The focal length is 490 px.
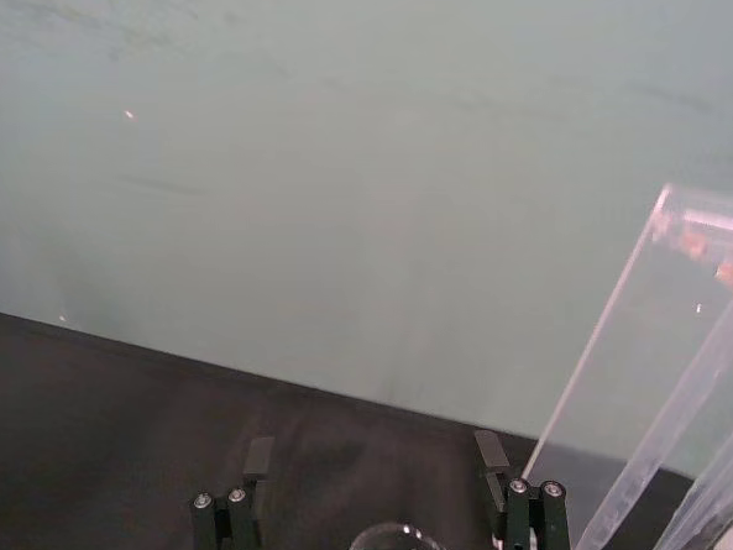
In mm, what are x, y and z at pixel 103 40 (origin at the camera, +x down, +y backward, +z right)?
(-287, -584, -321)

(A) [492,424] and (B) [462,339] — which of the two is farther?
(A) [492,424]

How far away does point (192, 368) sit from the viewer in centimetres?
31.9

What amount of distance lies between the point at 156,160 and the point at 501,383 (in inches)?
23.47

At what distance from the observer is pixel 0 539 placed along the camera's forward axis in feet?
0.66

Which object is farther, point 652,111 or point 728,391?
point 728,391

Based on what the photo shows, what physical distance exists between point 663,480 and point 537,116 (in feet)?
1.31

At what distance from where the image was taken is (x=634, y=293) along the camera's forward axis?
0.65 meters

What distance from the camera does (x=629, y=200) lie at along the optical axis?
58.7 cm

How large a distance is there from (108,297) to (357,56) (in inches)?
21.03

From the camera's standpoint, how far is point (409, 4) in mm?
526

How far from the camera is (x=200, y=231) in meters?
0.69

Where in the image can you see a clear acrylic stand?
[652, 380]

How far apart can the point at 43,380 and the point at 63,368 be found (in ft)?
0.04

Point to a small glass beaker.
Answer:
(392,535)

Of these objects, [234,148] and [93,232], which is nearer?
[234,148]

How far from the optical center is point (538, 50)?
52.9 cm

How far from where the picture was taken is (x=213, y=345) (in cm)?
78.9

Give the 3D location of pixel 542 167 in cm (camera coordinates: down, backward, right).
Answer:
(-12.8, -58.5, 20.9)
